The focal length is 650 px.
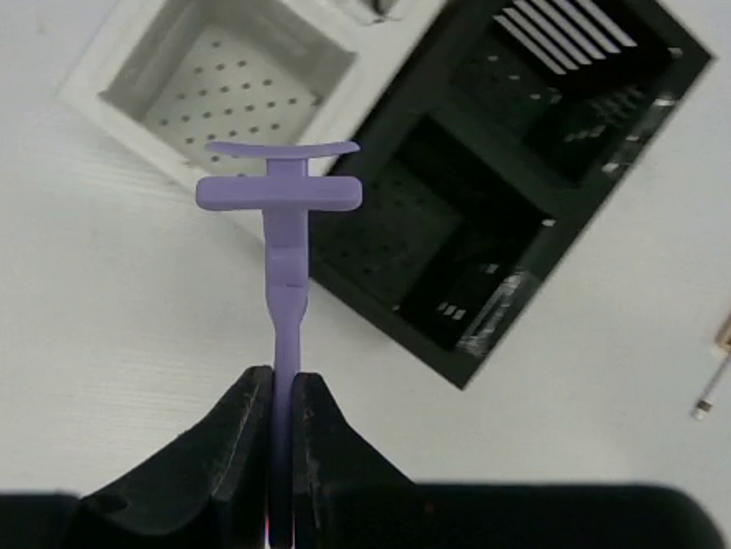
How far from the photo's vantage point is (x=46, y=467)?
382 millimetres

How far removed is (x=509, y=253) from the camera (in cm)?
30.5

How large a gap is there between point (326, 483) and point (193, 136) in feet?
1.024

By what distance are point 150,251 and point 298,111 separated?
0.401 feet

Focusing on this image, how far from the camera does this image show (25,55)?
14.19 inches

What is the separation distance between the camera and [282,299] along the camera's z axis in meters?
0.139

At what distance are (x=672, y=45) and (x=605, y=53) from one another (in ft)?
0.129

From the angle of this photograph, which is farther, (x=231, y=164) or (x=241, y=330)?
(x=241, y=330)

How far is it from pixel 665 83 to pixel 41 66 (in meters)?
0.328

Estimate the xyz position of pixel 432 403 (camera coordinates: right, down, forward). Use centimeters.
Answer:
(4.3, 8.5, 42.8)

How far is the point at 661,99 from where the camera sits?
0.300m

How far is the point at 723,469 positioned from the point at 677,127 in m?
0.244

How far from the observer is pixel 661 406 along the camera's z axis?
461 mm

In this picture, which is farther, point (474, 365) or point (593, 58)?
point (593, 58)

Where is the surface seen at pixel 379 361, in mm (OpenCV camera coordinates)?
(8, 57, 418)

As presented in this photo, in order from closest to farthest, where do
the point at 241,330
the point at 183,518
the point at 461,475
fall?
the point at 183,518 < the point at 241,330 < the point at 461,475

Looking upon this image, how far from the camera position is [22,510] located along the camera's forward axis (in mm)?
32

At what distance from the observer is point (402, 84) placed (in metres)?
0.275

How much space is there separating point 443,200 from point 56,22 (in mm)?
247

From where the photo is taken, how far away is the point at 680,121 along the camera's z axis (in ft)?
1.458

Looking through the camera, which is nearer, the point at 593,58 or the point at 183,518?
the point at 183,518

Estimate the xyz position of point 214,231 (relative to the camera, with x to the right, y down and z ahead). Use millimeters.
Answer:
(-93, -26, 391)

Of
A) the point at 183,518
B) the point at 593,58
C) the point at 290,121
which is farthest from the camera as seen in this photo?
the point at 290,121
